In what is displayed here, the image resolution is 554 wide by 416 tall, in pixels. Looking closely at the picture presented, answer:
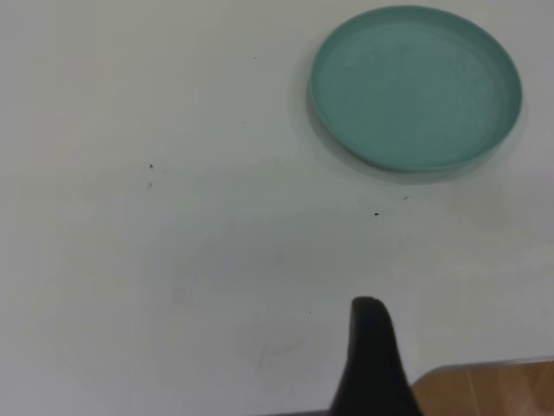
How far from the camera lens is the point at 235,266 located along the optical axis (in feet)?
1.476

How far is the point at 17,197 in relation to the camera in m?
0.481

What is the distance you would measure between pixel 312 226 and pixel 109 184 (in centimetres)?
19.0

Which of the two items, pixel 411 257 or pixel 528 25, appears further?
pixel 528 25

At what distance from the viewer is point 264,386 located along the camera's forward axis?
40.8 cm

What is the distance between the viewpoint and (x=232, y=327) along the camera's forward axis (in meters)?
0.428

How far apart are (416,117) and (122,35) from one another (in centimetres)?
31.7

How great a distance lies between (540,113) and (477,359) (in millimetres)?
252

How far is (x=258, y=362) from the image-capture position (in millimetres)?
416

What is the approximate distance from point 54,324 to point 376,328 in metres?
0.387

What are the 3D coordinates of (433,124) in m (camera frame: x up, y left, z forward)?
(0.086, -0.143, 0.508)

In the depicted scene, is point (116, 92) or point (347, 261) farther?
point (116, 92)

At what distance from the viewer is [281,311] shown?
43.3 centimetres

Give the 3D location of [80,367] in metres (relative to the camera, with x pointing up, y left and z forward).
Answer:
(-0.119, 0.157, 0.416)

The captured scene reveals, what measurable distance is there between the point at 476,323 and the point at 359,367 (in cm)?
36.6

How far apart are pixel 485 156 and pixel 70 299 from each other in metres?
0.385

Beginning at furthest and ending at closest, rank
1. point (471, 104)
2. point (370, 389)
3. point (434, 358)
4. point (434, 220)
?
1. point (471, 104)
2. point (434, 220)
3. point (434, 358)
4. point (370, 389)

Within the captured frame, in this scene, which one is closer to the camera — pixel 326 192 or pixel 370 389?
pixel 370 389

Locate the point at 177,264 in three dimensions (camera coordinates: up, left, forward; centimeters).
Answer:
(-4.3, 9.0, 45.1)

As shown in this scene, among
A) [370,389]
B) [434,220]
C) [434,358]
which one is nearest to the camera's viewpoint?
[370,389]

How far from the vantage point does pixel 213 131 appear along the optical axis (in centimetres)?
51.0

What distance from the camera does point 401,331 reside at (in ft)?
1.393

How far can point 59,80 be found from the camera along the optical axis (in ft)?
1.764
